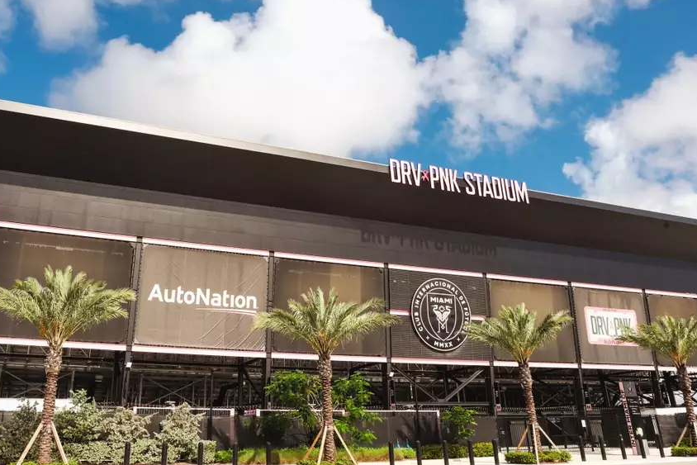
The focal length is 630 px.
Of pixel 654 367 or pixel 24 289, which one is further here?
pixel 654 367

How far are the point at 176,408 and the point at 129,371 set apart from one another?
5.21 meters

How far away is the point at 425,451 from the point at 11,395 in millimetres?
38015

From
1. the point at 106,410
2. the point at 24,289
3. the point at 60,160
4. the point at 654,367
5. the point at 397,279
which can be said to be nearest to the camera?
the point at 24,289

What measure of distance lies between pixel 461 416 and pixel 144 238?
20.6 meters

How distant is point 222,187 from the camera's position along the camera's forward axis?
132ft

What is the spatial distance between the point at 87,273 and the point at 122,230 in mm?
3391

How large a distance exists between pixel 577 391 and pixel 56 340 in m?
38.7

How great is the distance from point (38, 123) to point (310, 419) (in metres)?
22.0

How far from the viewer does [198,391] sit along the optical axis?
59.7 m

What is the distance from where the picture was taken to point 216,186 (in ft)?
131

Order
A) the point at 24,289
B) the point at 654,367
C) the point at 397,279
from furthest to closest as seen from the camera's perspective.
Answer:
the point at 654,367
the point at 397,279
the point at 24,289

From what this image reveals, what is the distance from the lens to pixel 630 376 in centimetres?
5998

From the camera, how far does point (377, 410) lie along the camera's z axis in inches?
1513

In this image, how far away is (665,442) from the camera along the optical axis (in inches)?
1748

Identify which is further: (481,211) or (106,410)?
(481,211)

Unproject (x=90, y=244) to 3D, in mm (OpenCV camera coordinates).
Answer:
(-14934, 720, 35577)

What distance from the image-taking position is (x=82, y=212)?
36.3 meters

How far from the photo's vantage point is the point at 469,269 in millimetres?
48374

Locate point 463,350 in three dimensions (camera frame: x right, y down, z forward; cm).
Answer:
(781, 806, 4547)

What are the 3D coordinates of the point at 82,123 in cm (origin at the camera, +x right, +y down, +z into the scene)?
(-1518, -621, 3462)

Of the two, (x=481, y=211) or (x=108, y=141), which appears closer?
(x=108, y=141)

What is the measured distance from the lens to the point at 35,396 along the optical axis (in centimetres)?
5006
